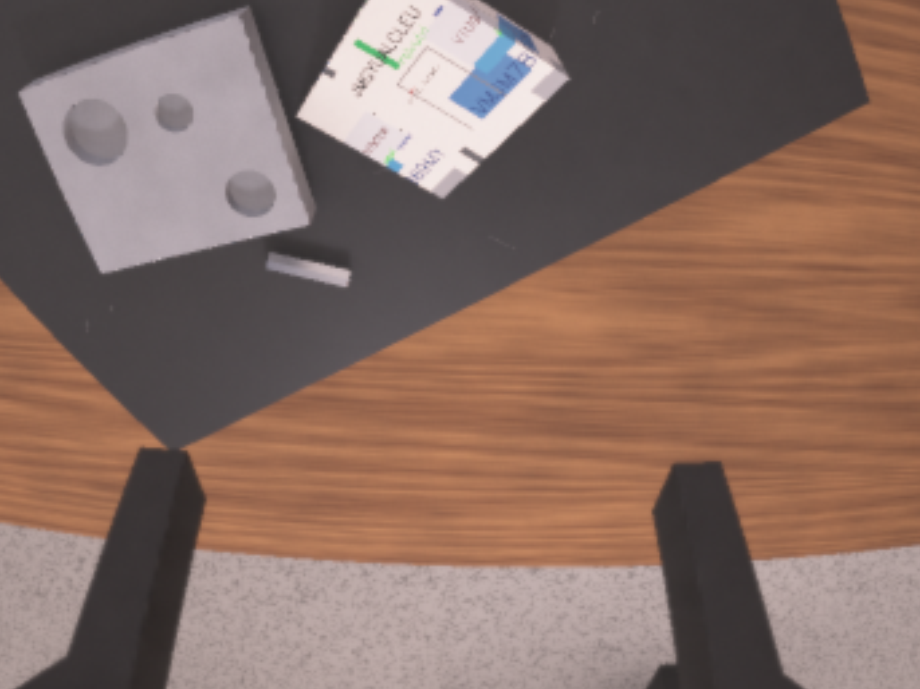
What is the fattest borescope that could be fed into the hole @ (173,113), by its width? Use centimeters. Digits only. 1.5
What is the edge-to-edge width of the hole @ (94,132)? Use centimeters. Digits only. 2.8
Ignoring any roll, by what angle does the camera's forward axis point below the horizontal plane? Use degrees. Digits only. 53
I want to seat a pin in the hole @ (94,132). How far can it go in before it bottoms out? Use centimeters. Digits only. 0.8
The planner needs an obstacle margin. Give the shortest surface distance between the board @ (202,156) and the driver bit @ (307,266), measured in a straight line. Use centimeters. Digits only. 1.3
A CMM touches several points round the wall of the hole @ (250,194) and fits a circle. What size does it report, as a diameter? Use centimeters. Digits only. 2.0
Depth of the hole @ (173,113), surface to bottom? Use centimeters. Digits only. 0.5
